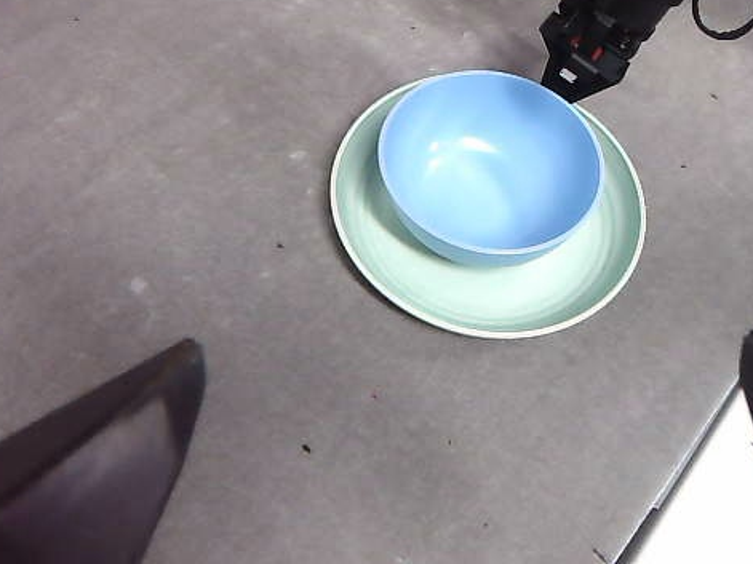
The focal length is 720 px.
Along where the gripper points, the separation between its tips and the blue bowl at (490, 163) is 352 millimetres.
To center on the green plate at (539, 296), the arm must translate right.
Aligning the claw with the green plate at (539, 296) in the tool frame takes 38 millimetres right and 148 millimetres down.
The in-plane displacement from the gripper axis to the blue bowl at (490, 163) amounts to 8 millimetres right and 87 millimetres down.
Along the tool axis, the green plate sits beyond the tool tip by 281 millimetres.
